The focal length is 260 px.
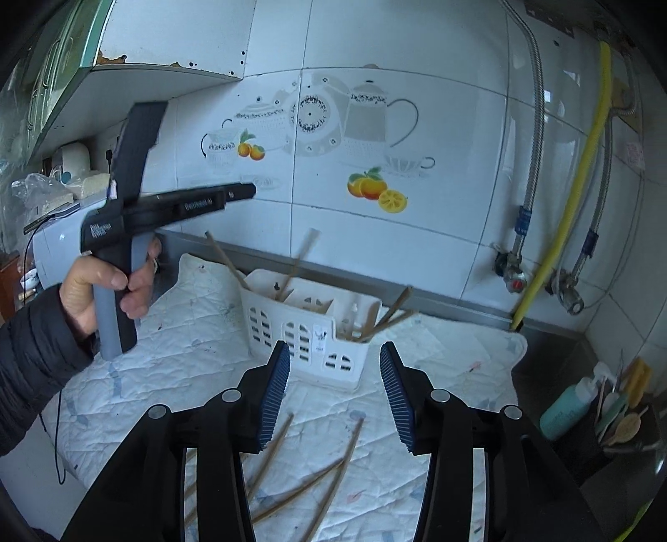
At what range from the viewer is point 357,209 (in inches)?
16.26

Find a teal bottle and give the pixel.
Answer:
[563, 409]

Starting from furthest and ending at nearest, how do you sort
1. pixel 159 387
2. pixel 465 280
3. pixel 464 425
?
pixel 465 280, pixel 159 387, pixel 464 425

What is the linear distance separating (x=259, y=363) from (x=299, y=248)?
0.225m

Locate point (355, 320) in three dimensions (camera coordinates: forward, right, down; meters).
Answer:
(0.362, 0.033, 0.053)

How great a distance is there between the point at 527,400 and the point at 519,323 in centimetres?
15.7

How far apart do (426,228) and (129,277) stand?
1.312 feet

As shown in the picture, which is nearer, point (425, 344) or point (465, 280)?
point (465, 280)

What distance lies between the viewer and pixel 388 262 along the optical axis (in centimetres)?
43.9

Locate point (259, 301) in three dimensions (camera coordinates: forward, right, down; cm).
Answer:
(33.7, -9.9, 2.4)

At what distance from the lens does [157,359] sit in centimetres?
36.7

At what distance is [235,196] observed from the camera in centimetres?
23.3

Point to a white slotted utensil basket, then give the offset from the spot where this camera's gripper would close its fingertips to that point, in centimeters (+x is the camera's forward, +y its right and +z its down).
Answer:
[309,329], offset (19.8, -3.1, 2.3)

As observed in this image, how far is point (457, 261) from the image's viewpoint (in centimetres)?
39.3

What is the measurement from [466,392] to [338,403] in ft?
0.738

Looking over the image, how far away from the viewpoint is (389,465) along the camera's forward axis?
26.8 cm

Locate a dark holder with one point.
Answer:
(582, 445)

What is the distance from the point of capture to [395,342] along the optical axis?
1.510 feet

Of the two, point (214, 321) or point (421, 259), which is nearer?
point (421, 259)

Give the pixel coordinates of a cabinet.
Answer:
(125, 71)

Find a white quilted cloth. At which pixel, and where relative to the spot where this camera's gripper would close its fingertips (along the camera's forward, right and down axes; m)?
[175,359], offset (0.249, -0.278, 0.097)

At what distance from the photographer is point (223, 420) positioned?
6.5 centimetres
